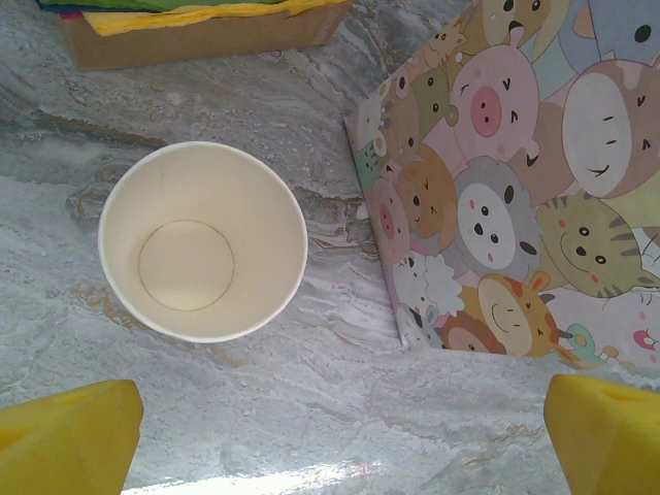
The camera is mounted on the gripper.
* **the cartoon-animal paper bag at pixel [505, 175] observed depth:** 21.0 cm
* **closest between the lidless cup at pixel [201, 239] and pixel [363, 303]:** The lidless cup at pixel [201, 239]
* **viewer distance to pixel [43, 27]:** 27.3 cm
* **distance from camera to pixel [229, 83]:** 32.4 cm
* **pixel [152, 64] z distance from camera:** 29.8 cm
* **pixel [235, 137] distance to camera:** 32.0 cm
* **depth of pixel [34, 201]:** 25.7 cm
